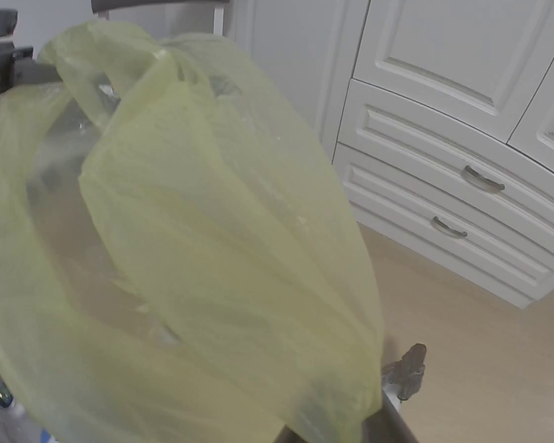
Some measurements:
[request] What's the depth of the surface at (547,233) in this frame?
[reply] 41.3 cm.
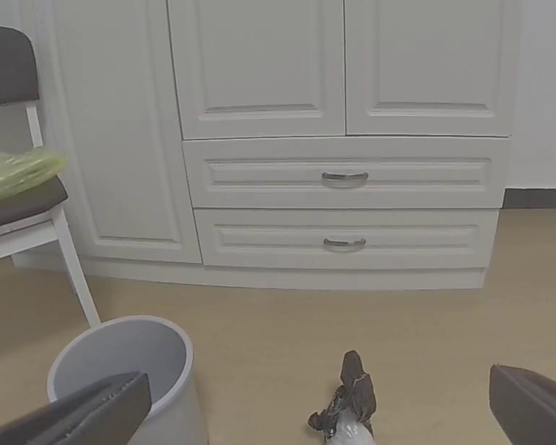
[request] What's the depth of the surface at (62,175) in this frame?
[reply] 101.2 cm.
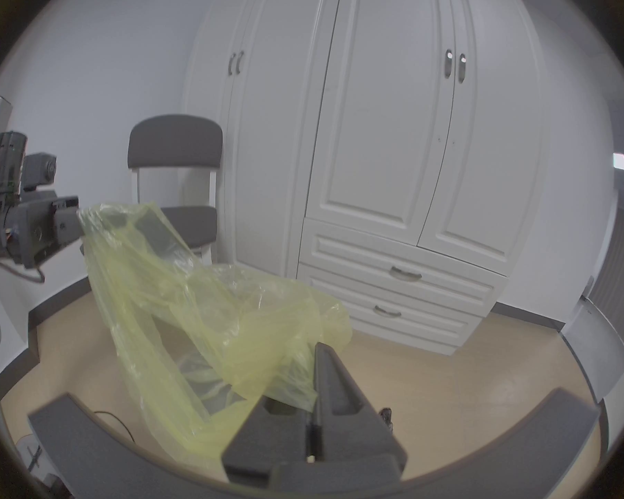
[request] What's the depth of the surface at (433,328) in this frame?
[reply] 60.8 cm.
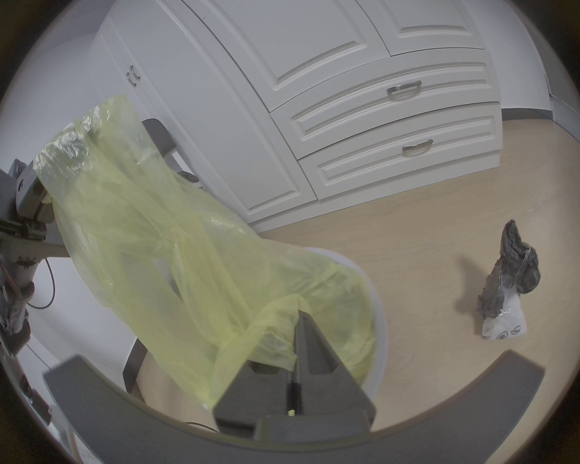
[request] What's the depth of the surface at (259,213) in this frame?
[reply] 74.0 cm.
